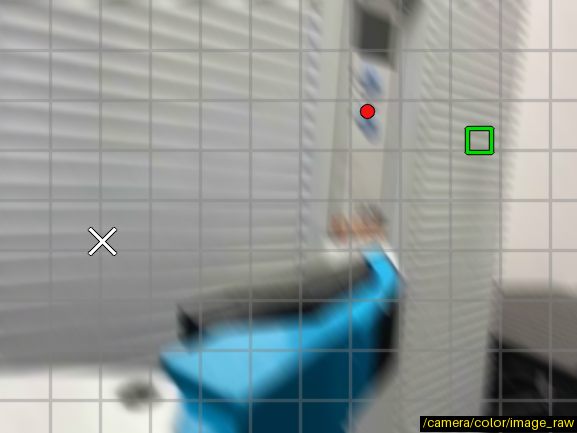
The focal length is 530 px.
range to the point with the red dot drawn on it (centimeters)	23
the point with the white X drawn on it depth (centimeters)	16
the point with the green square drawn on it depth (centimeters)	30
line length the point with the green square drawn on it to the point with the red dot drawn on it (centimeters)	10
